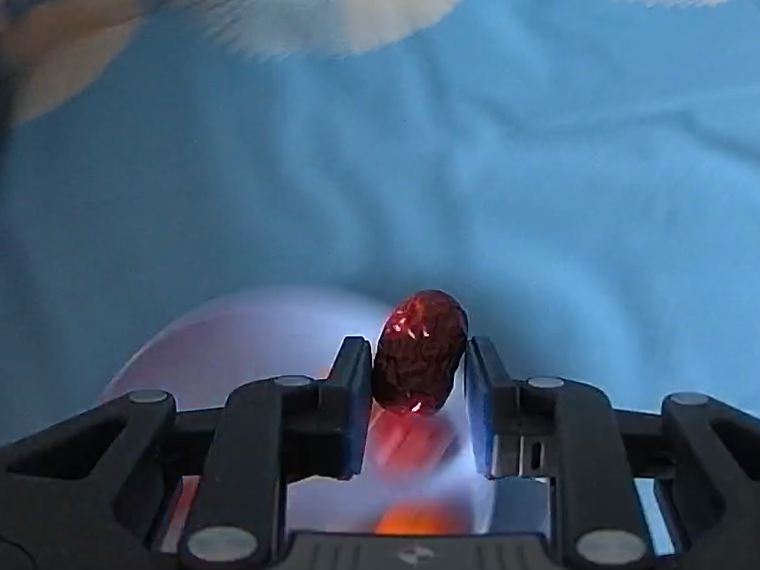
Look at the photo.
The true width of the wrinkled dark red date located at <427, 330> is 1.8 cm.
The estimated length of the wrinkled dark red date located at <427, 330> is 2.9 cm.
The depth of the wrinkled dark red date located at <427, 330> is 14.5 cm.
